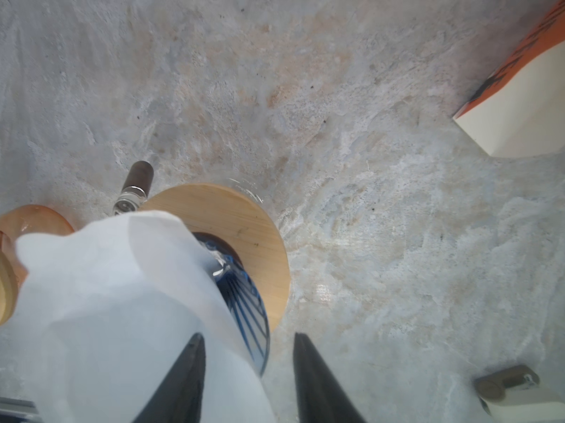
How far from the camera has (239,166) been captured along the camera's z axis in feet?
0.859

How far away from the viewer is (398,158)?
10.48 inches

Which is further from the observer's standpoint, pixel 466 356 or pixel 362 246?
pixel 466 356

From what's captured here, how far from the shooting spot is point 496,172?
272 millimetres

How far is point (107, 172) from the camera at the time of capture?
0.257 meters

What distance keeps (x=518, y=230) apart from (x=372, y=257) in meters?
0.146

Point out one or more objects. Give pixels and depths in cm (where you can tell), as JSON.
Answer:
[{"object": "orange filter box", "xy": [533, 102]}, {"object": "round wooden collar", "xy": [243, 222], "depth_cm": 15.0}, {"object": "white coffee filter", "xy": [112, 292]}]

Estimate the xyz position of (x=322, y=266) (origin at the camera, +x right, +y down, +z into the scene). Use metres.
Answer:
(0.044, 0.061, 0.289)

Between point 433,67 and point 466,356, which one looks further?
point 466,356

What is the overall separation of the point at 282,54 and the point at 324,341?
1.026 feet

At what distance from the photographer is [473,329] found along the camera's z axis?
309 mm

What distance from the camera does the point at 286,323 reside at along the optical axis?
0.303 m

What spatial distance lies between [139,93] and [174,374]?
271mm

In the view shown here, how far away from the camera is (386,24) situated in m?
0.241

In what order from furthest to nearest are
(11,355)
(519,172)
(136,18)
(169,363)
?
(11,355) → (519,172) → (136,18) → (169,363)

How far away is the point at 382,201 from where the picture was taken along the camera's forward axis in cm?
27.5

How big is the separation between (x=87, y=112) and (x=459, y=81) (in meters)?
0.389

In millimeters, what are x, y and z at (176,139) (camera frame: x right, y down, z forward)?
(-121, -76, 253)
